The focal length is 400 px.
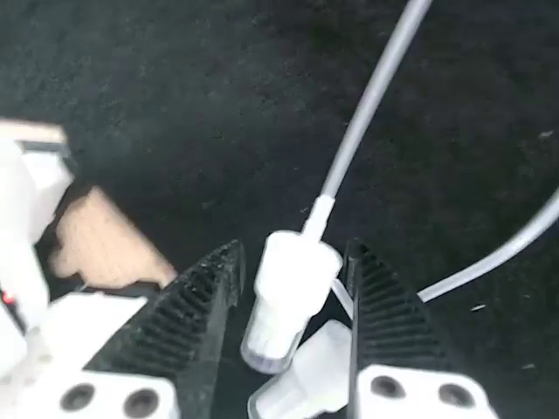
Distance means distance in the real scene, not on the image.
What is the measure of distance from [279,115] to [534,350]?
0.112 m

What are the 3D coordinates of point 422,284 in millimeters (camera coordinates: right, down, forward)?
(47, 25, 127)

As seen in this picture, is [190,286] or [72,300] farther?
[72,300]

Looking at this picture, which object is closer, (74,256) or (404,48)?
(404,48)

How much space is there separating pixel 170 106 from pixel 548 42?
10.9 cm

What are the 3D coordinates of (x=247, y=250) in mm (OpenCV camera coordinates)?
(-9, 15, 129)

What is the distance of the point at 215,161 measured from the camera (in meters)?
0.123

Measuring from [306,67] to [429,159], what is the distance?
0.046m

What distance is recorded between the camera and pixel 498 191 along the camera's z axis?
0.119 meters

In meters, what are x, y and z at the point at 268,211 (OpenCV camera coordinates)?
(-0.002, 0.002, 0.126)

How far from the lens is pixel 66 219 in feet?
0.434

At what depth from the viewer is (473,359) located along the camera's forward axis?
5.17 inches

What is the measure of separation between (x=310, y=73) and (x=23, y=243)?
0.094 metres

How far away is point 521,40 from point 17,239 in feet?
0.489

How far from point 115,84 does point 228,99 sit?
0.112 ft

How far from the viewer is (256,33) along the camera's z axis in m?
0.114

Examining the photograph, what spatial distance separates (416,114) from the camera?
0.116m

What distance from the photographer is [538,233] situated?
0.121 metres

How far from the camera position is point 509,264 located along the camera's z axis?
12.4cm

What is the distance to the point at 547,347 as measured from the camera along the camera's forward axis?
12.9cm
